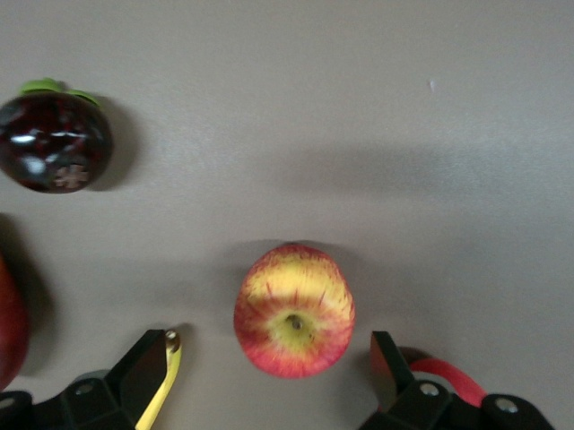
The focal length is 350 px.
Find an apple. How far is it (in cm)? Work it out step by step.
Location: (295, 309)
Edges: (234, 311), (354, 311)
Size in pixels = 354 - 234 = 120 px
True size ~ 6.6 cm
Distance = focal length * true size / size in pixels = 350 * 6.6 / 120 = 19.2 cm
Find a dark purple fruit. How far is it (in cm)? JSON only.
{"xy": [53, 142], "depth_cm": 18.4}
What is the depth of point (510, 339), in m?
0.253
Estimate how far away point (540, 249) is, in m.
0.243
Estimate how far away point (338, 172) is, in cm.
23.4
